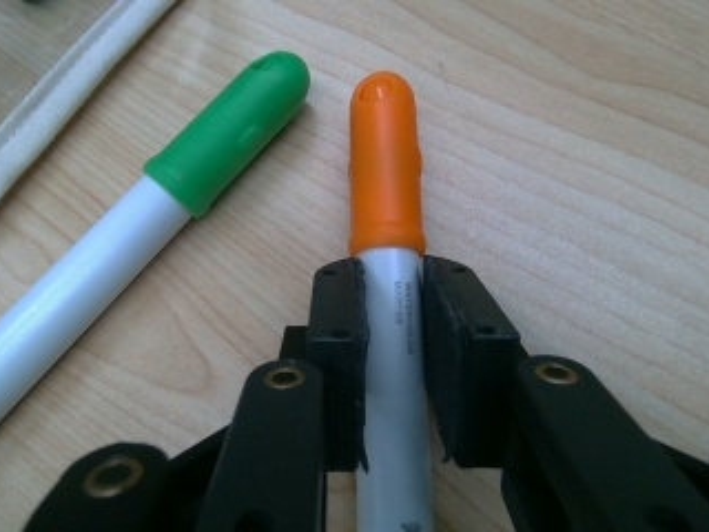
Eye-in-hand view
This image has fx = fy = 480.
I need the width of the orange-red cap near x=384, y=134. About 0.5 inches.
